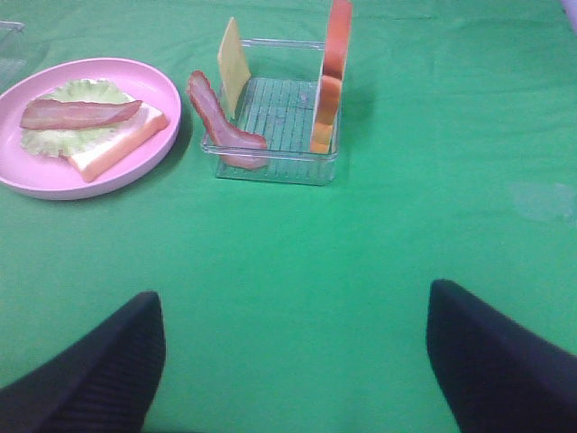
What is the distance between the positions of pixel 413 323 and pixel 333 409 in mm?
94

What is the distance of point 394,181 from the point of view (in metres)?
0.458

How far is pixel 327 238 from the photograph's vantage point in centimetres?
41.4

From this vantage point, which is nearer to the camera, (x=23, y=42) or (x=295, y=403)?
(x=295, y=403)

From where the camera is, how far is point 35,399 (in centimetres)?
7.1

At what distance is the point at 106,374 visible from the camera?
0.282ft

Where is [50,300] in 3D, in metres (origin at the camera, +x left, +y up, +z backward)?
(0.196, -0.083, -0.376)

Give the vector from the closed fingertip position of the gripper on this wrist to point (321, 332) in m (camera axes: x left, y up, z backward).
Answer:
(-0.026, -0.073, -0.238)

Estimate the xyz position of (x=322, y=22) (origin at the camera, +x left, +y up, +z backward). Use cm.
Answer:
(-4.8, 25.2, -64.0)

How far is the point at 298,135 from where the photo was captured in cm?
49.9

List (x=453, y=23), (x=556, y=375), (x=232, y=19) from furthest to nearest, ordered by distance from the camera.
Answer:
(x=453, y=23) → (x=232, y=19) → (x=556, y=375)

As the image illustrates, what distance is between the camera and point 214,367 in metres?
0.343

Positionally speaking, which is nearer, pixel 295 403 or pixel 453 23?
pixel 295 403

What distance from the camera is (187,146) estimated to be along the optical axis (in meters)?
0.488

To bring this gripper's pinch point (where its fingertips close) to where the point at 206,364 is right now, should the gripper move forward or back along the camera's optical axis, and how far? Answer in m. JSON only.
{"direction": "forward", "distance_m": 0.223}

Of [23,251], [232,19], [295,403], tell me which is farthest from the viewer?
[232,19]

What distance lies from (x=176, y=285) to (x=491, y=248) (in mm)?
281

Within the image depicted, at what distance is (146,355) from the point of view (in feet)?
0.345

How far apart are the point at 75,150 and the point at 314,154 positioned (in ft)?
0.766

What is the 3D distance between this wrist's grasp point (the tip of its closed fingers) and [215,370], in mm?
247

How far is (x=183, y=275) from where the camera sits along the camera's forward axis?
0.391 m

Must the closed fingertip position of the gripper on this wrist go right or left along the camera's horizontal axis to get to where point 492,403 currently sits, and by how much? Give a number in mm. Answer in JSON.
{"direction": "right", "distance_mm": 40}

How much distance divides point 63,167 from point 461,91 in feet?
1.492

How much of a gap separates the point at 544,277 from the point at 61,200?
0.446 meters

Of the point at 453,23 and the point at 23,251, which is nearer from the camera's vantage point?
the point at 23,251

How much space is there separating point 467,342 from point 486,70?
1.821ft

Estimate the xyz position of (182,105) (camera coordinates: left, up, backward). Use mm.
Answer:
(124, 111, -528)
